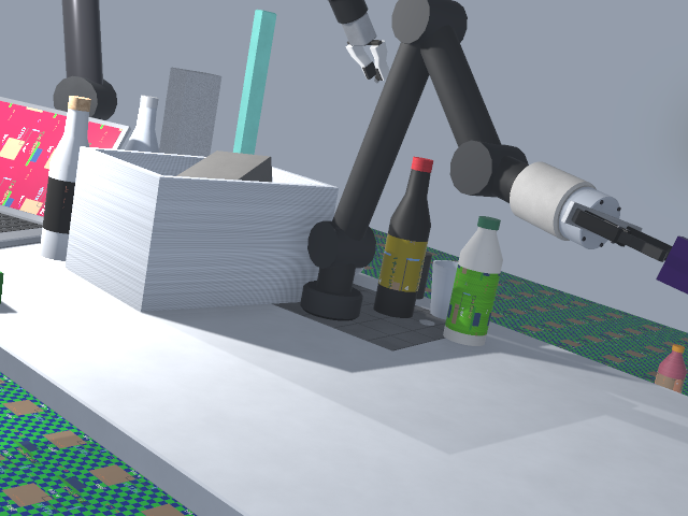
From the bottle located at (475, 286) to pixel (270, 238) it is 0.3 m.
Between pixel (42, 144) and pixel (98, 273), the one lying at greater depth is pixel (42, 144).
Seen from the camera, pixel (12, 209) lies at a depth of 1.5 m.
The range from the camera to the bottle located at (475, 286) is 1.2 m.
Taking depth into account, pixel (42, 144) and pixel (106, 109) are 0.2 m apart.
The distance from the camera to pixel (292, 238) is 1.3 m.
